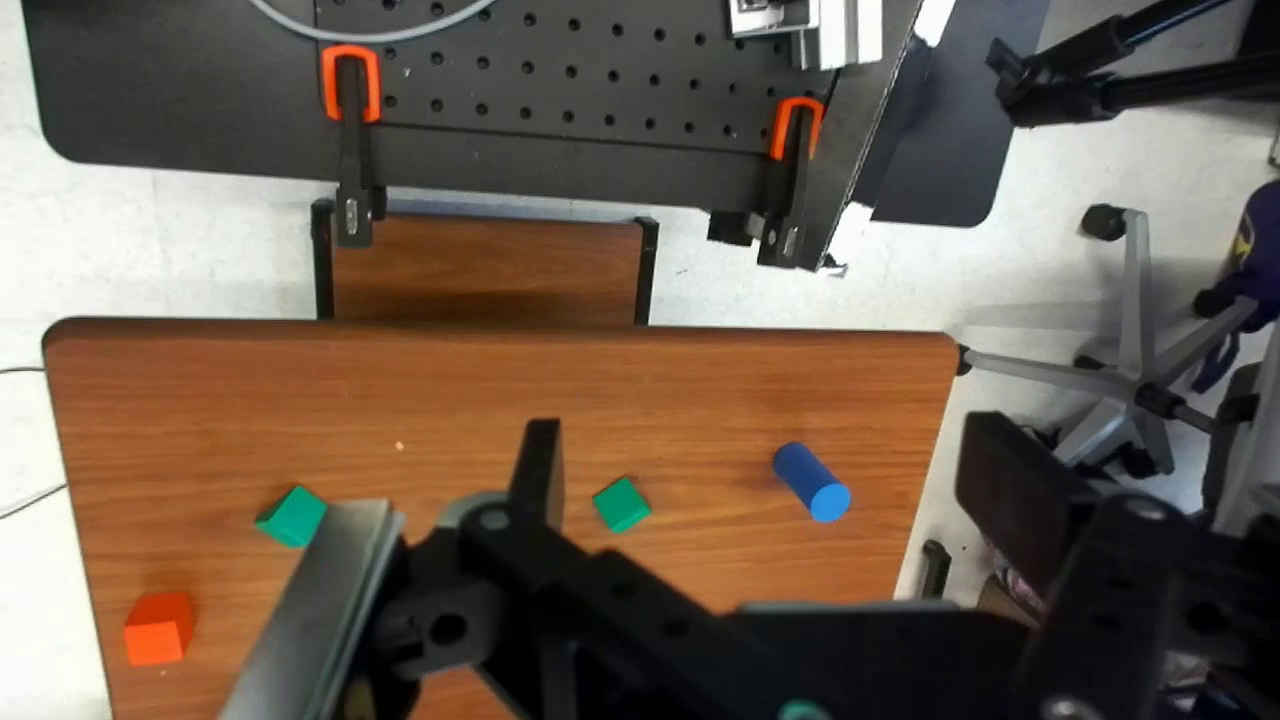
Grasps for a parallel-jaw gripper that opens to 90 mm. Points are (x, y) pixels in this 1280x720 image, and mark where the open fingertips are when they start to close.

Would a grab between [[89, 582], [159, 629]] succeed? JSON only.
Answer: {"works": false, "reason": "finger_hits_object"}

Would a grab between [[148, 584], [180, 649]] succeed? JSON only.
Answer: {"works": true}

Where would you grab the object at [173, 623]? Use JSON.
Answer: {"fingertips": [[121, 620], [211, 613]]}

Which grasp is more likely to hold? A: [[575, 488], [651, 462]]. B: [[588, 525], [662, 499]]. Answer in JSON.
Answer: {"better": "B", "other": "misses"}

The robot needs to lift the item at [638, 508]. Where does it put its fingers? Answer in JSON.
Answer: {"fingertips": [[593, 525], [652, 483]]}

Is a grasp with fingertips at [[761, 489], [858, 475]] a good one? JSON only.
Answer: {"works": true}

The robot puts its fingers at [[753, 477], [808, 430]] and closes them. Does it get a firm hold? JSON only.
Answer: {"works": false, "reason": "misses"}

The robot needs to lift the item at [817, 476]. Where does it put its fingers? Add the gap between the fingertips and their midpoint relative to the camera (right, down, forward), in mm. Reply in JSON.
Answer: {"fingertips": [[783, 501], [838, 457]], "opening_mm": 50, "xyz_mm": [121, 84, 524]}

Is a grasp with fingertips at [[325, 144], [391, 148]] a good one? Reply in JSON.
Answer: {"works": true}

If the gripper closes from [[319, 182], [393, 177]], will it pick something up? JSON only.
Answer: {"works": true}

